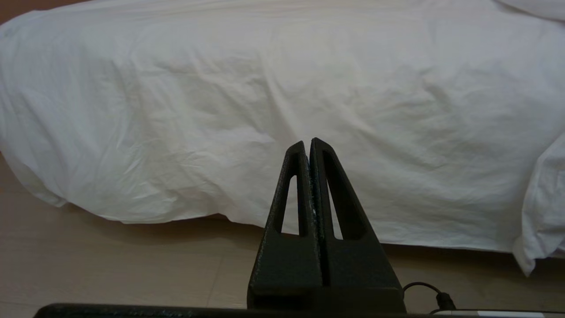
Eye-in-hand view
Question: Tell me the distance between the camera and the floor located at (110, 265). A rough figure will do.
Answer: 84 cm

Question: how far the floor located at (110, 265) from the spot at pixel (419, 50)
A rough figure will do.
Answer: 97 cm

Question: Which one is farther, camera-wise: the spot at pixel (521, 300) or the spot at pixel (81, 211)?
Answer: the spot at pixel (81, 211)

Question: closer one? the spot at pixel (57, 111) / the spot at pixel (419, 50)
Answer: the spot at pixel (419, 50)

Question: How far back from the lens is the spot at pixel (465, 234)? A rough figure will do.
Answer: 61 cm

